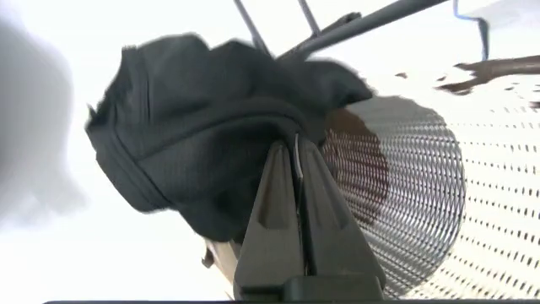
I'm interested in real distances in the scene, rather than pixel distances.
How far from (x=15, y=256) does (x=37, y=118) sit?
0.238 meters

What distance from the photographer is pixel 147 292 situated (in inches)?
21.62

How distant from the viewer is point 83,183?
49.0cm

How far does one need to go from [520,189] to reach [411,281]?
0.209m

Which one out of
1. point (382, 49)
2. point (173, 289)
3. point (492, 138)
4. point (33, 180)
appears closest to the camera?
point (492, 138)

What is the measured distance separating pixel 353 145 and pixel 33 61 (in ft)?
1.987

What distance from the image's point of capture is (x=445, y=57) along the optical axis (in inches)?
31.77

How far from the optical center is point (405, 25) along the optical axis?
740 millimetres

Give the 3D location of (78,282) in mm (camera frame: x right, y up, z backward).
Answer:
(-350, -240, -501)

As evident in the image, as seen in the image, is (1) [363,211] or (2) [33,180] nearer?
(2) [33,180]

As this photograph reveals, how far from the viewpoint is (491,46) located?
0.831 meters

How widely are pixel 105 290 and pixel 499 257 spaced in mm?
684

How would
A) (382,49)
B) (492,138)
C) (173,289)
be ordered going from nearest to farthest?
(492,138), (173,289), (382,49)

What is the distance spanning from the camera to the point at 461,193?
0.450 meters

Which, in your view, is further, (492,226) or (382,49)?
(382,49)

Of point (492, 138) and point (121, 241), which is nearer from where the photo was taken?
point (492, 138)

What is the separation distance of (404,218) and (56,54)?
0.698 m

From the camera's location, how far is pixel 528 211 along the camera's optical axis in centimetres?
38.1

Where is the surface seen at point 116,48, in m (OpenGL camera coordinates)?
(-0.272, 0.189, -0.487)

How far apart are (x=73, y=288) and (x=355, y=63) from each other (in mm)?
783

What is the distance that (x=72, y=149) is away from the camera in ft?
1.572

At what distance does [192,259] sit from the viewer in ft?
1.913

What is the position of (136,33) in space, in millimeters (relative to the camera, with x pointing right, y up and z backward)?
(-239, 219, -495)
